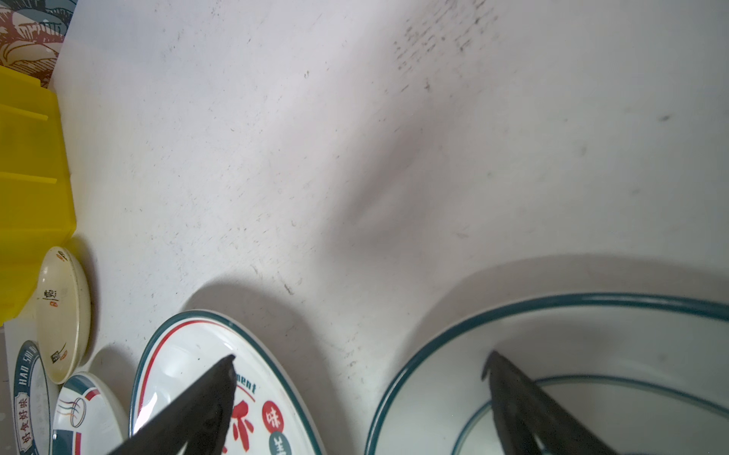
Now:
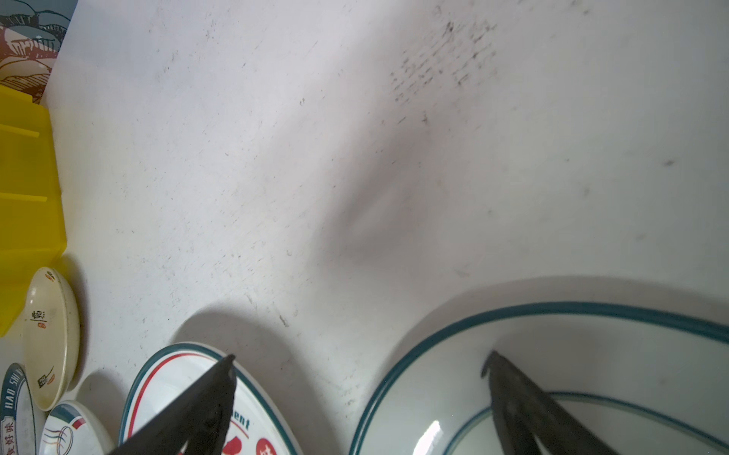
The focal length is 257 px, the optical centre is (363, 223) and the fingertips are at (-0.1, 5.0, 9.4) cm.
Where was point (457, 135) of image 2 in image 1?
[459, 100]
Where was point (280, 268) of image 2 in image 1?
[285, 239]
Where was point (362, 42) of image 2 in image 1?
[366, 12]
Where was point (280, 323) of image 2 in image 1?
[285, 291]
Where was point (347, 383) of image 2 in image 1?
[350, 345]
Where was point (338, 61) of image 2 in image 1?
[342, 33]
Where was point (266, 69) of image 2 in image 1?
[271, 43]
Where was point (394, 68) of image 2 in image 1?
[397, 37]
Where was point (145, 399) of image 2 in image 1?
[156, 366]
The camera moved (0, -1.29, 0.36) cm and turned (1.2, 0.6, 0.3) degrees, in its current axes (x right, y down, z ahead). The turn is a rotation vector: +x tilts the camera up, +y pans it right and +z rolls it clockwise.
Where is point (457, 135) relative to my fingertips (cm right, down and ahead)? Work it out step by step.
Match in image 1: (459, 100)
Lens distortion: small
Corrected for the turn = (459, 100) rotated by (-1.2, -0.6, -0.3) degrees = (454, 107)
Shift in y = 107 - 135 = -28 px
Pixels from centre = 107 - 223 = -116 px
Depth = (focal length * move down - pixels from centre * move ahead) / shift = (257 * (-1.29) - (-116) * 0.36) / (-28) = (-331.53 - (-41.76)) / (-28) = -289.77 / (-28) = 10.3 cm
Right of the camera ~ 3.8 cm
Down from the camera ~ -3.4 cm
From the fingertips = (right, down, depth) - fingertips = (3.8, -3.4, 10.3) - (-0.1, 5.0, 9.4) = (3.9, -8.4, 0.9) cm
Would closing now pinch that exact spot? no
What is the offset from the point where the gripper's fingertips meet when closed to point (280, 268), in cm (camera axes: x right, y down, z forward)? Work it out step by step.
Match in image 1: (285, 239)
Lens distortion: small, but non-square pixels can throw off triangulation
Depth ~ 15.4 cm
Right of the camera ~ -5.0 cm
Down from the camera ~ 2.5 cm
From the fingertips = (right, down, depth) - fingertips = (-5.0, 2.5, 15.4) - (-0.1, 5.0, 9.4) = (-4.9, -2.5, 6.0) cm
Would closing now pinch that exact spot? no
